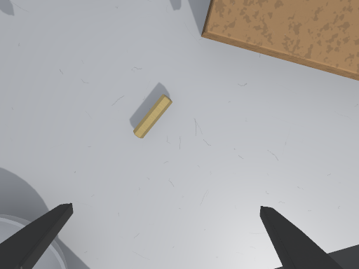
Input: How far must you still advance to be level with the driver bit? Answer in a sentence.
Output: Measured along the approach axis, the fingertips are short of the driver bit by 7.0 centimeters.
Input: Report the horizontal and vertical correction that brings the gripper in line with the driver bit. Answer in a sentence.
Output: Centering the claw on the driver bit means moving it 1.5 centimeters to the left and 3.0 centimeters up.
